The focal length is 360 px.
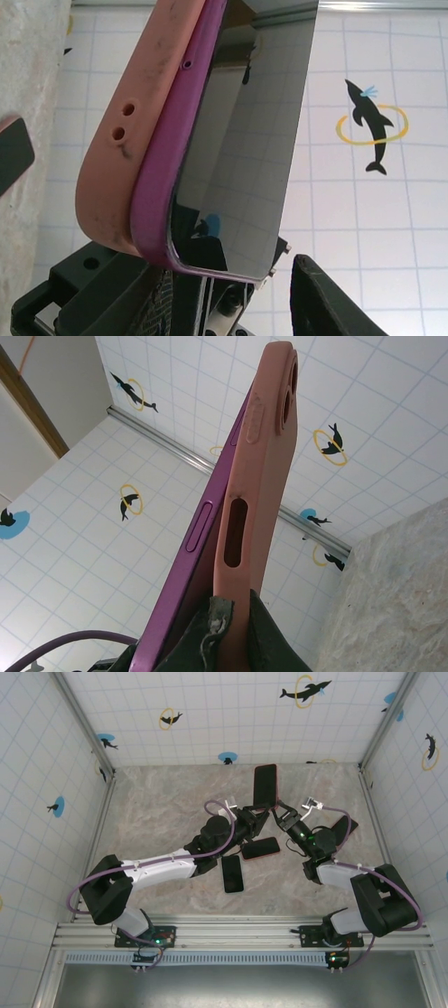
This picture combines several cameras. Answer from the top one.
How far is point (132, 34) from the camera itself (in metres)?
0.689

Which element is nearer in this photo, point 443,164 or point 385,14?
point 443,164

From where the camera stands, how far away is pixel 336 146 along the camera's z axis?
2.115 feet

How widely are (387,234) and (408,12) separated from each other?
440 millimetres

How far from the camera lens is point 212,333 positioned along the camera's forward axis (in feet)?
0.431

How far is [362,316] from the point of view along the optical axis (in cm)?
6.5

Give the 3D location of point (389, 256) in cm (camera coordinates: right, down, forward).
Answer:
(28.5, 15.1, 60.8)

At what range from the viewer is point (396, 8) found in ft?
2.228

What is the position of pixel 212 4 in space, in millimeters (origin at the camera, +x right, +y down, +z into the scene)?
(-2, -32, 68)

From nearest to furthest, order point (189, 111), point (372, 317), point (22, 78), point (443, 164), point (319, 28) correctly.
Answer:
point (189, 111) < point (22, 78) < point (372, 317) < point (443, 164) < point (319, 28)

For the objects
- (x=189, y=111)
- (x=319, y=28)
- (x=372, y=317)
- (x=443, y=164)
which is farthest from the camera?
(x=319, y=28)

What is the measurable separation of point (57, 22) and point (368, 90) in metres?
0.570

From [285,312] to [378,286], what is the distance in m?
0.163

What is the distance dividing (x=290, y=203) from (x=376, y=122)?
0.225 metres

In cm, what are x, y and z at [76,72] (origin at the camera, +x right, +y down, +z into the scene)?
(-28.4, -18.3, 67.3)

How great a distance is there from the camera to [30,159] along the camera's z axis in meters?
0.493

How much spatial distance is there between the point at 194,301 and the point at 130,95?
6.7 cm

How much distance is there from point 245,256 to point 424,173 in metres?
0.649

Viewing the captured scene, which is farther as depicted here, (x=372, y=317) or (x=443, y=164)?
(x=443, y=164)

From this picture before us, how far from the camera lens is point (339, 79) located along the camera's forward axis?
669mm

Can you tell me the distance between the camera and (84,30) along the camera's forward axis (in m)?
0.691

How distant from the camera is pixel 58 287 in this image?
5.99 inches

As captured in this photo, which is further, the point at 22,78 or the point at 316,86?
the point at 316,86
